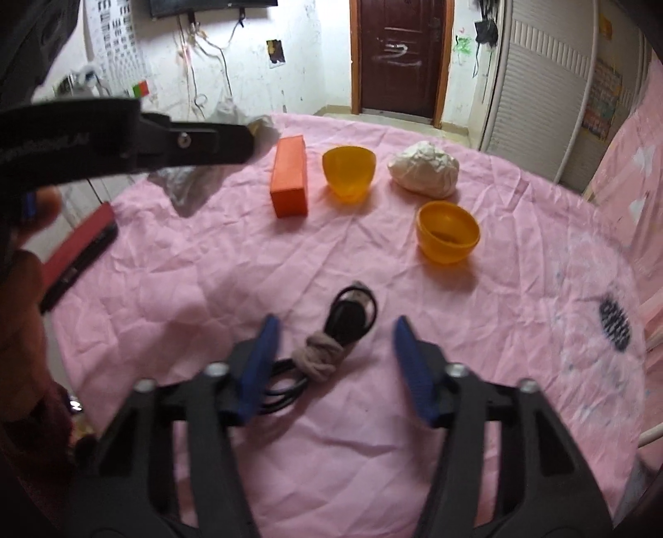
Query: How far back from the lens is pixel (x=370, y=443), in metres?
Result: 0.089m
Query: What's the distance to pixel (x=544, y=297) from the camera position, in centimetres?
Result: 12.9cm
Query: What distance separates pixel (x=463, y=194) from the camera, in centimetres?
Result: 19.3cm
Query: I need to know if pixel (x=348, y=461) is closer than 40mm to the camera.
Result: nope
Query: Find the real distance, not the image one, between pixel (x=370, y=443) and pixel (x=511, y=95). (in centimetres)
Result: 202.0cm
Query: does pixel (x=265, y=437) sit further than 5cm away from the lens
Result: yep
